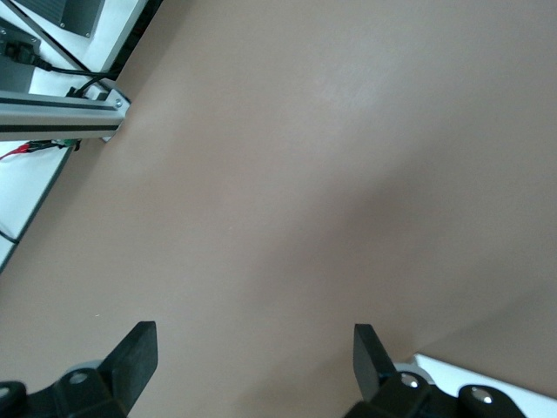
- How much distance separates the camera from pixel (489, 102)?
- Maybe 399 millimeters.
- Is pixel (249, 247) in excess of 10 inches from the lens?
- yes
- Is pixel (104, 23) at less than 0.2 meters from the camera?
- no
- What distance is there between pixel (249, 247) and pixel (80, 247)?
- approx 311 millimeters
